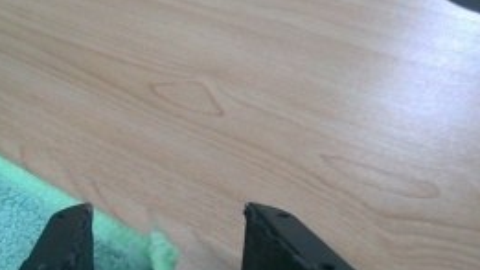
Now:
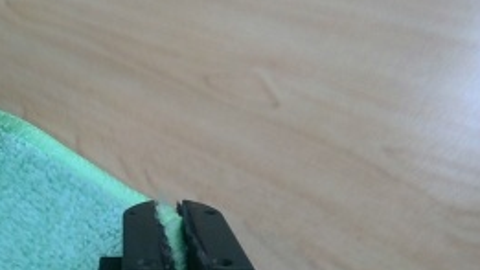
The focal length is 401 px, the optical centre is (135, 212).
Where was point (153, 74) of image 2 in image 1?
[99, 81]
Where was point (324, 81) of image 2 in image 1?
[265, 91]
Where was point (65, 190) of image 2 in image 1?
[5, 205]
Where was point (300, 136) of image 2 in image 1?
[244, 145]
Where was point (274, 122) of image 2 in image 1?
[219, 131]
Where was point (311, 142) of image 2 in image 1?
[255, 151]
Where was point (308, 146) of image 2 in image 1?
[251, 154]
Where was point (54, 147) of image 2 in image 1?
out of view
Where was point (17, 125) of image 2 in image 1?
out of view
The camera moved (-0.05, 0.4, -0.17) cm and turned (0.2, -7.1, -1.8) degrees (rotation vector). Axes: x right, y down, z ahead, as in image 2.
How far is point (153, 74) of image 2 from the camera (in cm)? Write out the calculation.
Match in image 1: (99, 81)
Lens distortion: small
Corrected for the turn = (99, 81) rotated by (-0.2, 7.1, 1.8) degrees = (153, 83)
Parallax in y = 83 - 74 = 9 px, too small to triangulate
Depth by eye ~ 16.4 cm
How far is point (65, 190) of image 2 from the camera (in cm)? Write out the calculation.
Match in image 1: (5, 205)
Lens distortion: small
Corrected for the turn = (5, 205) rotated by (-0.2, 7.1, 1.8) degrees = (58, 203)
Parallax in y = 203 - 190 = 13 px
Pixels from centre = 203 - 212 = -9 px
Depth = (focal length * move down - pixels from centre * move ahead) / parallax = (401 * 0.4 - (-9) * (-0.17)) / 13 = (160.4 - 1.53) / 13 = 158.87 / 13 = 12.2 cm
